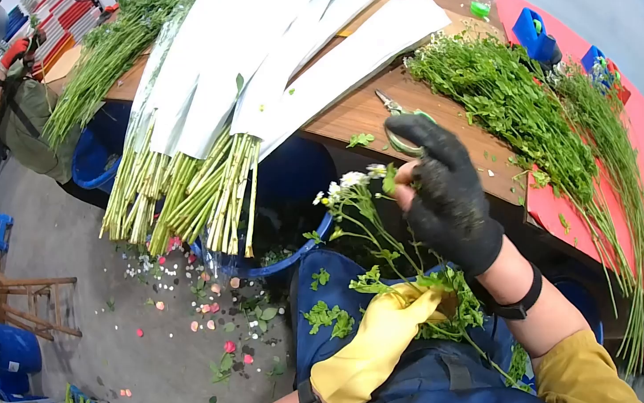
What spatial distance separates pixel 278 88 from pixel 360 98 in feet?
0.508

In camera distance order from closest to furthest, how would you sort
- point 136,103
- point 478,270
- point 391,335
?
point 478,270, point 391,335, point 136,103

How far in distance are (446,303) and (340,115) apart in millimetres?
352

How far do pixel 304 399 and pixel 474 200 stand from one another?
0.281 meters

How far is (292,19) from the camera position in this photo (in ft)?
1.469

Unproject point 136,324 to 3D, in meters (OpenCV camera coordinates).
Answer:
(-0.950, 0.618, 1.046)

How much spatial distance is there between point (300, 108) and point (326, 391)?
422 mm

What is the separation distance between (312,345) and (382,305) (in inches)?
8.10

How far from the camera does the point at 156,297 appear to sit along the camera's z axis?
1.105 metres

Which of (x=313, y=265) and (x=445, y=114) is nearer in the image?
(x=445, y=114)

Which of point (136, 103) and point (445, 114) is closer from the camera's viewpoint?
point (445, 114)

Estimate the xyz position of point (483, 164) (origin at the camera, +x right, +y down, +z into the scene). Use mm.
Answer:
(279, -69, 408)

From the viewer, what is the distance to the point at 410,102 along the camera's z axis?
1.560 ft

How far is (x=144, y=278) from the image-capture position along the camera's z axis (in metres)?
1.141

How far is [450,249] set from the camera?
21.9 centimetres

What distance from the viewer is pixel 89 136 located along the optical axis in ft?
3.281

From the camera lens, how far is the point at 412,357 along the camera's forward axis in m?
0.321

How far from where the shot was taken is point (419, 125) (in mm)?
227

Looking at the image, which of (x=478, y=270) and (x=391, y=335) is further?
(x=391, y=335)

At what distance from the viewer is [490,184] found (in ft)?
1.288

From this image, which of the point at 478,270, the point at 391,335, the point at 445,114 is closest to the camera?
the point at 478,270

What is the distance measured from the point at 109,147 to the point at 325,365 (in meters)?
1.414

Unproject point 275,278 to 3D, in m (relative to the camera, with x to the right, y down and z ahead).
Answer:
(-0.192, 0.318, 1.080)
